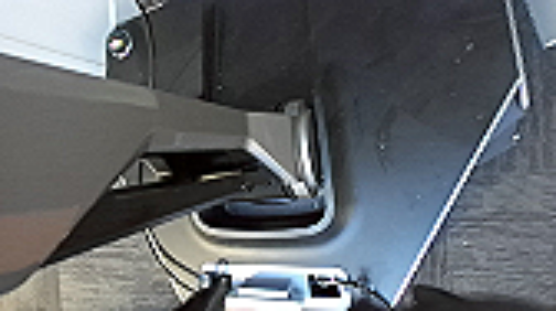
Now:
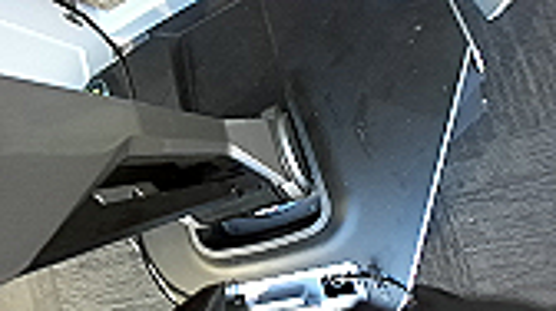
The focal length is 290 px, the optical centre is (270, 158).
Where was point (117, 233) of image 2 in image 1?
[126, 230]
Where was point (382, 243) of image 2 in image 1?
[377, 258]
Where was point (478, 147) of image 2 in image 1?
[493, 175]
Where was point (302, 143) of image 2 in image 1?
[320, 144]
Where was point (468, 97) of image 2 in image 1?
[501, 132]
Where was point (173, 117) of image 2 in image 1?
[200, 109]
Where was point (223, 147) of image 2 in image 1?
[241, 140]
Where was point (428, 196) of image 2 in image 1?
[433, 225]
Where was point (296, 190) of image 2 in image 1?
[303, 189]
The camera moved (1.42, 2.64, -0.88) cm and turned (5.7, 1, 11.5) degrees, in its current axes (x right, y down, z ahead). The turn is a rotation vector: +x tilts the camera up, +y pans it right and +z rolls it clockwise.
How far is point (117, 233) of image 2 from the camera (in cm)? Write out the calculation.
In image 1: (126, 230)
Lens distortion: small
Corrected for the turn = (126, 230) rotated by (-5.7, -1, -11.5) degrees = (135, 292)
Disparity in y = 292 - 233 = 59 px
Pixels from centre = 292 - 158 = 134 px
Depth = (focal length · move down - pixels from centre · move ahead) / disparity = (290 · 2.64 - 134 · (-0.88)) / 59 = (765.6 - (-117.92)) / 59 = 883.52 / 59 = 15.0 cm
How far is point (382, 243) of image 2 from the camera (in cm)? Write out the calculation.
In image 1: (377, 258)
Lens distortion: small
Corrected for the turn = (377, 258) rotated by (-5.7, -1, -11.5) degrees = (396, 266)
Disparity in y = 266 - 243 = 23 px
Pixels from centre = 266 - 158 = 108 px
Depth = (focal length · move down - pixels from centre · move ahead) / disparity = (290 · 2.64 - 108 · (-0.88)) / 23 = (765.6 - (-95.04)) / 23 = 860.64 / 23 = 37.4 cm
